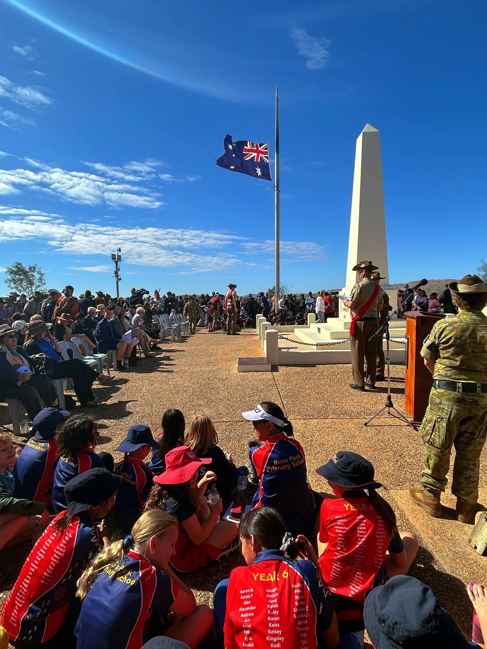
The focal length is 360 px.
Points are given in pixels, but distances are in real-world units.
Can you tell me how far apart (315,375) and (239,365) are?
5.65 ft

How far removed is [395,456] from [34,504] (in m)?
3.37

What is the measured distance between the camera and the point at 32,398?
499cm

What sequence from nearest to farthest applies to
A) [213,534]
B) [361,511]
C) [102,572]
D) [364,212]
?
[102,572] → [361,511] → [213,534] → [364,212]

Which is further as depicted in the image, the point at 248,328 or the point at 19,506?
the point at 248,328

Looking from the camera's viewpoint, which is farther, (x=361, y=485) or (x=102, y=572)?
(x=361, y=485)

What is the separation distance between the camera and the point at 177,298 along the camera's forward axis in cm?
2430

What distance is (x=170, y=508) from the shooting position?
2.20 m

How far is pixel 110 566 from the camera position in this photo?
60.6 inches

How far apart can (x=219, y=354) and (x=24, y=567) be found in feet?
30.0

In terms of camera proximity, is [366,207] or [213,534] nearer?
[213,534]

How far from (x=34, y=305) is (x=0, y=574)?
10.4 metres

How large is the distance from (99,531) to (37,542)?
297 millimetres

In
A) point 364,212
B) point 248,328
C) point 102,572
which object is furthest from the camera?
point 248,328

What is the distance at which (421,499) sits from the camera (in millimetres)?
2955

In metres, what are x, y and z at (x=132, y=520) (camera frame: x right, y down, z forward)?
(-0.83, 1.46, 2.71)

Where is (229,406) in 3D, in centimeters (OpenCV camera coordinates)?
(-23, 132, 579)

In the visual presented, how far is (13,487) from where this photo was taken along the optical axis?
2865mm

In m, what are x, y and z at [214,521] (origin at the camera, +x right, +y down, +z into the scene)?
(-0.19, 1.30, 2.40)

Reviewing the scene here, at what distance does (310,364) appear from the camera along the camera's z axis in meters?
8.54

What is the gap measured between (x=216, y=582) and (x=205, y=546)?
231 mm

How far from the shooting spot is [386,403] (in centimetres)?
520

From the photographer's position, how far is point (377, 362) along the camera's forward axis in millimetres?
7148
